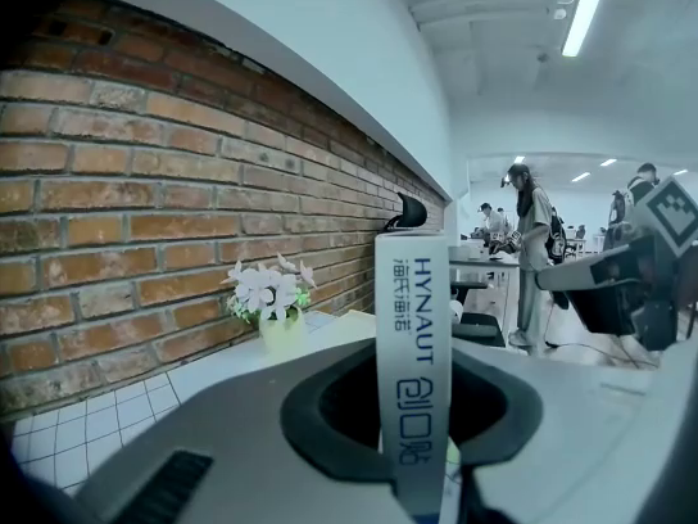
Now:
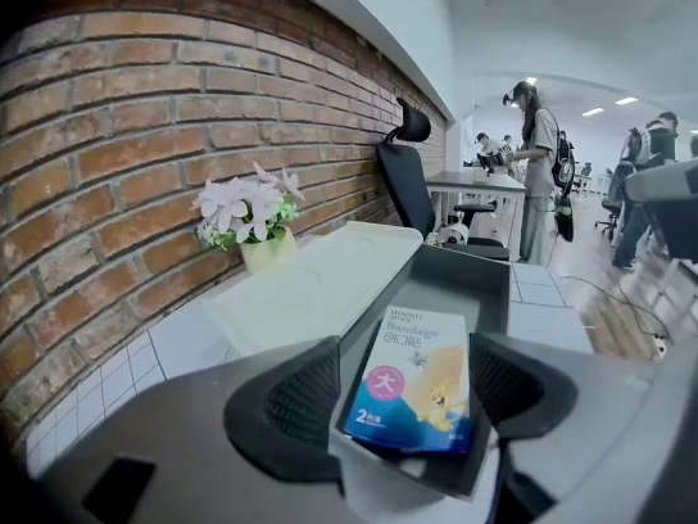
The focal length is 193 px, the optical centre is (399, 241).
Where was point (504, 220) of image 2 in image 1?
[503, 291]
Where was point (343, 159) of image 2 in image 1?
[349, 245]
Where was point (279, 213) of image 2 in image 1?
[296, 301]
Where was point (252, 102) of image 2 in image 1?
[278, 197]
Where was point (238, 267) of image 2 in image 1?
[250, 334]
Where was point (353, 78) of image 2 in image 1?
[362, 175]
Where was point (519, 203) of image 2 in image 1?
[513, 278]
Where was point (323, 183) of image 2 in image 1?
[331, 265]
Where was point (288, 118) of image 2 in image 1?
[306, 212]
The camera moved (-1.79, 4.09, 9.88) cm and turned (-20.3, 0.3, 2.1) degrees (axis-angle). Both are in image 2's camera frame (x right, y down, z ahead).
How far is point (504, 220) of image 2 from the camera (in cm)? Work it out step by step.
In image 1: (503, 291)
Lens distortion: too large to triangulate
Depth by eye ≈ 298.5 cm
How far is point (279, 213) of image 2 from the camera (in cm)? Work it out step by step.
In image 1: (296, 301)
Lens distortion: too large to triangulate
Depth by eye ≈ 27.2 cm
